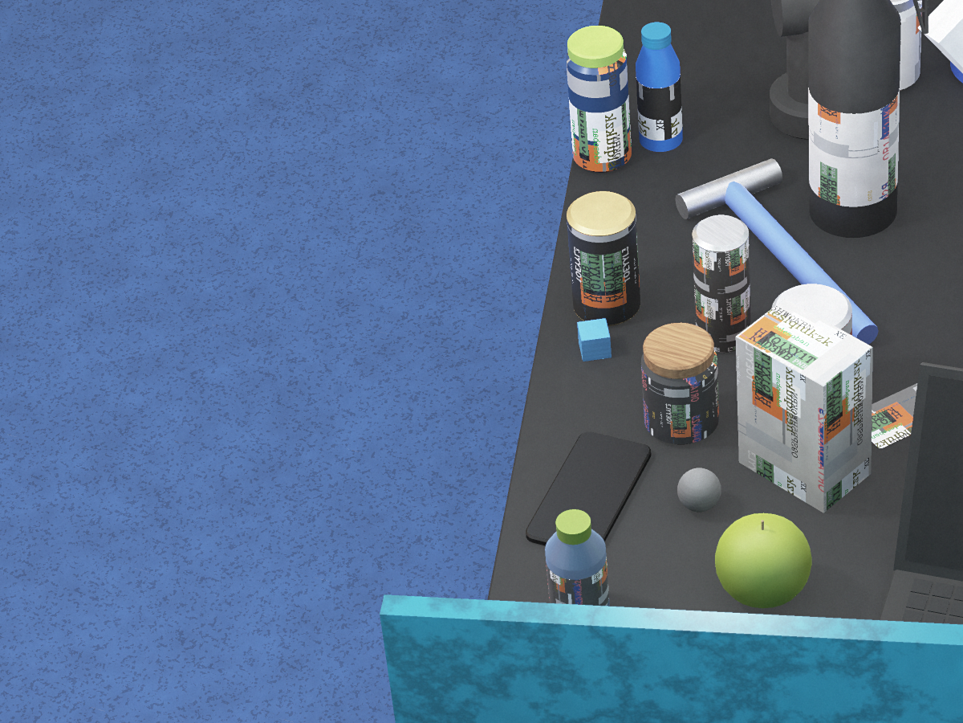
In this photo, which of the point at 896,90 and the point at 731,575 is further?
the point at 896,90

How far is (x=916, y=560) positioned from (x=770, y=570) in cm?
14.2

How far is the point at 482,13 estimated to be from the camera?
443.0cm

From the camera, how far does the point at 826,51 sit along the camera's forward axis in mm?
2838

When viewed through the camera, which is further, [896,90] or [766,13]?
[766,13]

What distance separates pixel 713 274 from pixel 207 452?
1.140m

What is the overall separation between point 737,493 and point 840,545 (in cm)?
11.3

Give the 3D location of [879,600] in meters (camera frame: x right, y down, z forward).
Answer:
(0.349, 0.209, 2.608)

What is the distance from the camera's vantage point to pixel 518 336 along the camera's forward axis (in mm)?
3883

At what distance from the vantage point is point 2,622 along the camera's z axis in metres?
3.570

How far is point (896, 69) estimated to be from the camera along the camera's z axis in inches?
112.85

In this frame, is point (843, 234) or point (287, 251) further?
point (287, 251)

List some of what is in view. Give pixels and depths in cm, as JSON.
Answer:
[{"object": "box", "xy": [804, 404], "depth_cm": 262.4}, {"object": "ball", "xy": [699, 490], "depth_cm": 267.9}]

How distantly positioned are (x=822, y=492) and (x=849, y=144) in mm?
400

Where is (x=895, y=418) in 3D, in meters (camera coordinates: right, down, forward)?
(0.385, 0.053, 2.776)

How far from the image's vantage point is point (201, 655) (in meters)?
3.505

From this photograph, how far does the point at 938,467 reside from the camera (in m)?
2.588

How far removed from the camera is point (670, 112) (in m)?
3.072
